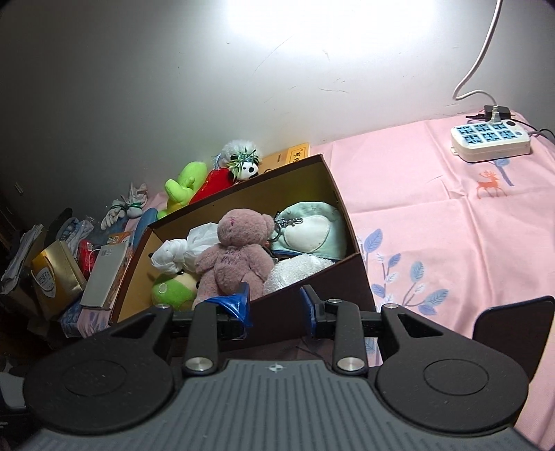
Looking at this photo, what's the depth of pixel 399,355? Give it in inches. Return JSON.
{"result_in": 2.2}
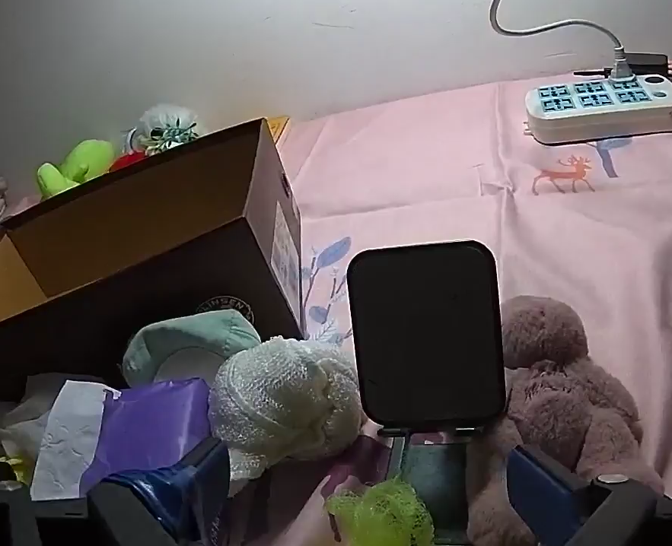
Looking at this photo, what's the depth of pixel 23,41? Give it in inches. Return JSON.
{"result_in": 30.1}
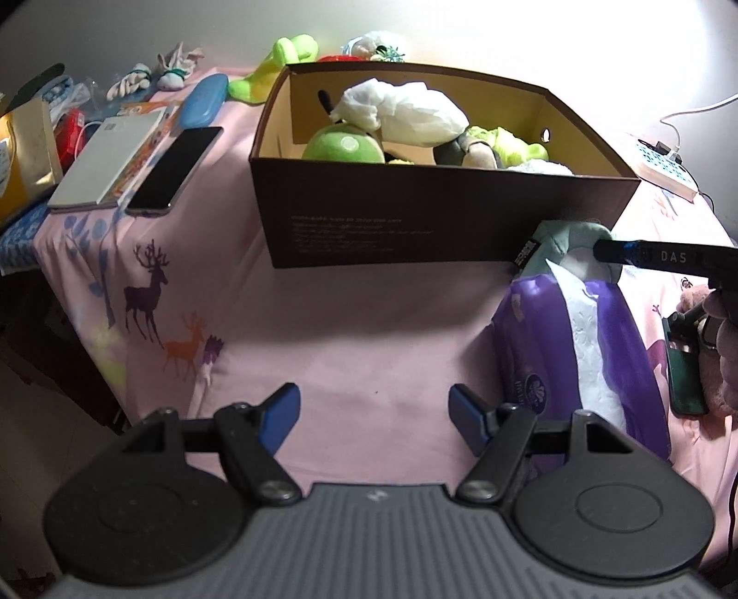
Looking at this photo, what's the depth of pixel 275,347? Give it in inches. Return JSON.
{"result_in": 9.6}
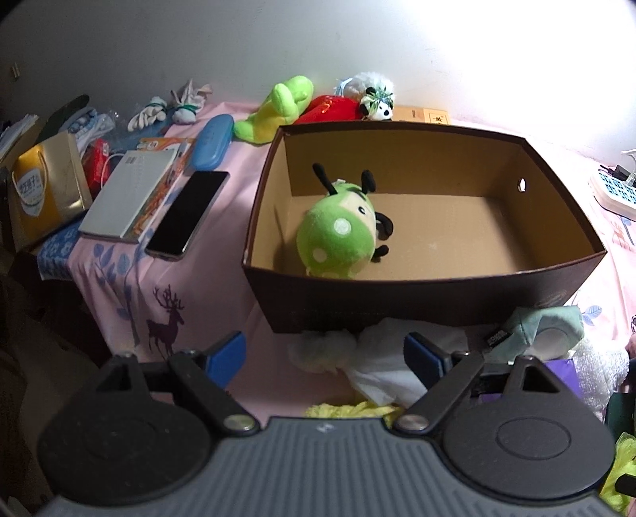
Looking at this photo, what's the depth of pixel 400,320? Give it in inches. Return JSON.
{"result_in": 8.9}
